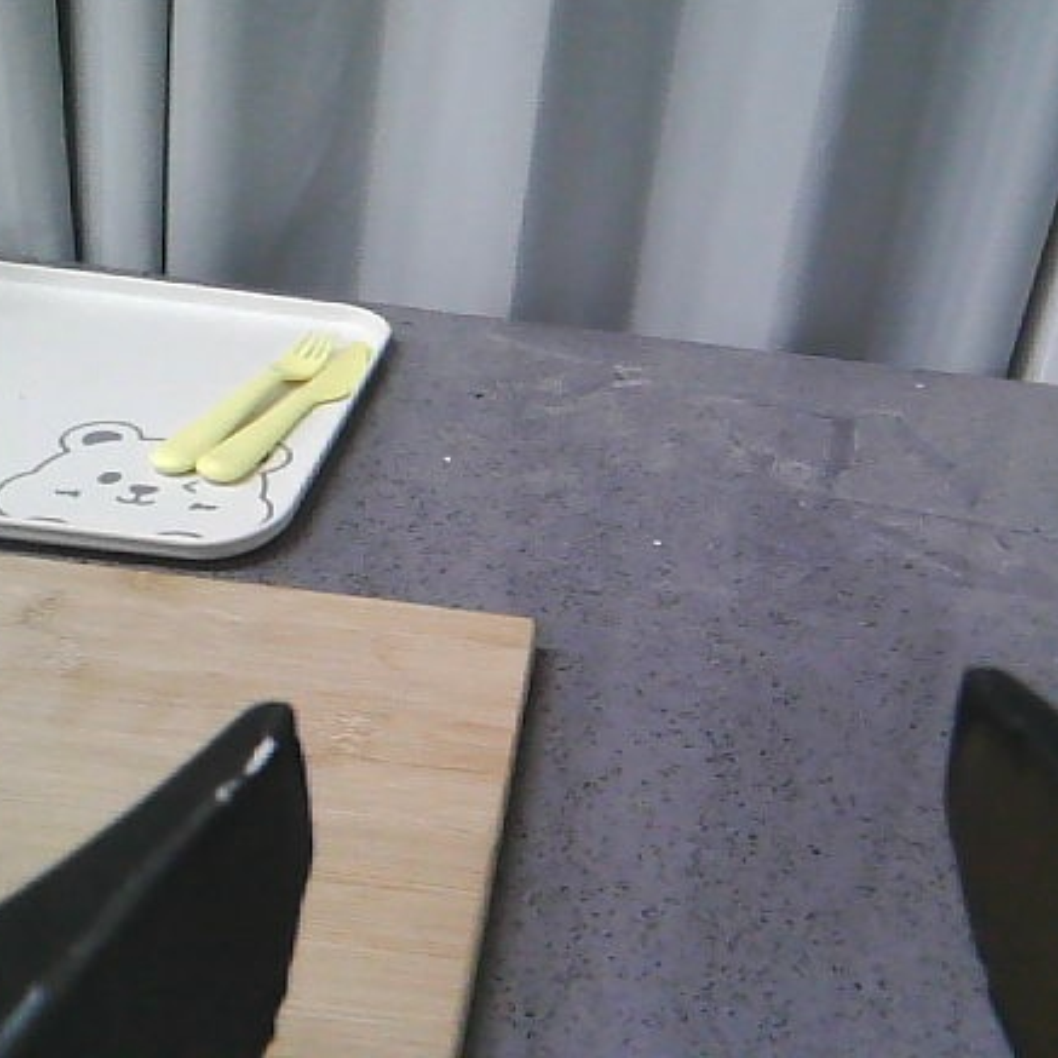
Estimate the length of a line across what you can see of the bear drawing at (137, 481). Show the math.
Real span ~ 10.6 cm
Edge pixels: (35, 465), (269, 502)
Apparent span = sqrt((269 - 35)**2 + (502 - 465)**2) = 237 px
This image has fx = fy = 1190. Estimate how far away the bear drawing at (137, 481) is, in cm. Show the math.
Distance = focal length * real span / apparent span = 1190 * 10.6 / 237 = 53.2 cm
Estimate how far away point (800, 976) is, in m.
0.34
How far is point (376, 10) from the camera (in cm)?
72.3
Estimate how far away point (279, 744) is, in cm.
10.5
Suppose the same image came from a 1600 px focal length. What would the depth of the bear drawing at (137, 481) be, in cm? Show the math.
Distance = focal length * real span / apparent span = 1600 * 10.6 / 237 = 71.6 cm
